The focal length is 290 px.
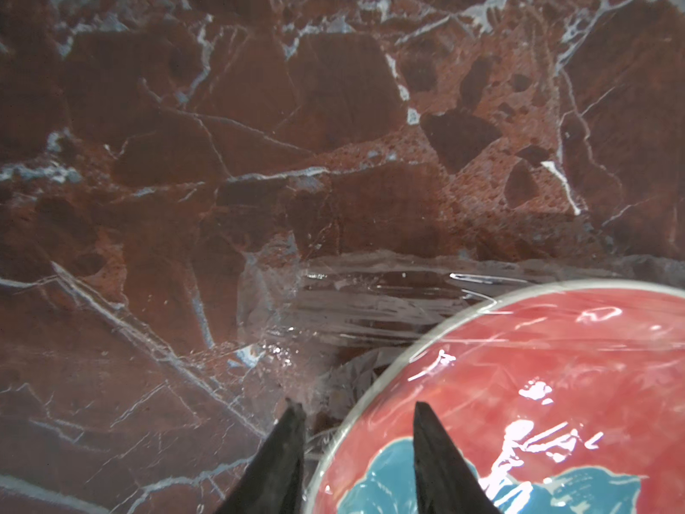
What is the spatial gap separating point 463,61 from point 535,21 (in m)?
0.032

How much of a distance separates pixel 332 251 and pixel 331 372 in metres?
0.052

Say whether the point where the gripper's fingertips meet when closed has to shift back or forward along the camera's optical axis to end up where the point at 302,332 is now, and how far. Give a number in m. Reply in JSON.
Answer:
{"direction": "forward", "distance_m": 0.036}

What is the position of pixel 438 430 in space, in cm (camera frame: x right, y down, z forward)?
(2.7, 4.5, 7.9)

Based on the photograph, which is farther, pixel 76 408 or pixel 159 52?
pixel 76 408

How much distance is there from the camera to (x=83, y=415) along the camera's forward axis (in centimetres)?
14.1

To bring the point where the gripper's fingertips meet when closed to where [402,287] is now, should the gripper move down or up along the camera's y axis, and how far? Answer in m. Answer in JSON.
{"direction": "up", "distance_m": 0.037}

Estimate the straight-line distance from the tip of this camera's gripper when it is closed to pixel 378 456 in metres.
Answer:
0.032

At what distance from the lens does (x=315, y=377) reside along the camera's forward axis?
0.134m

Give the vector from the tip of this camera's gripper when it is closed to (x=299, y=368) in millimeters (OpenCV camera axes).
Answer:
(-25, -2, 38)

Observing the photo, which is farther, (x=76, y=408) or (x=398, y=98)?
(x=76, y=408)

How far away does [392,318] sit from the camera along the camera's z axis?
129mm

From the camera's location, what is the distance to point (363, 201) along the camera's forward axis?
0.402ft

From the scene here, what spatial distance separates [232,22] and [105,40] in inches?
2.01

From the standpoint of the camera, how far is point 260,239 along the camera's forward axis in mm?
127

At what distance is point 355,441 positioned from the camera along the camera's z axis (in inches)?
4.30

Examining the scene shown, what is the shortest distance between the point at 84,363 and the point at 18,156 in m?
0.087

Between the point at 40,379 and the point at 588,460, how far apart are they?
250 mm

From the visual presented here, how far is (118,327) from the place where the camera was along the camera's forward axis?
13.5cm

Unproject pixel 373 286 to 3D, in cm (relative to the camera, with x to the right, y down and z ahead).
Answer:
(1.4, 1.2, 12.7)

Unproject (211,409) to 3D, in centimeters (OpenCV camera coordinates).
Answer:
(-6.0, 6.7, 13.8)

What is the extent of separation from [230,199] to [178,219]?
0.024 metres

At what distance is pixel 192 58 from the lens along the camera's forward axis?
11.8cm

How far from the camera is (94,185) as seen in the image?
0.416 ft
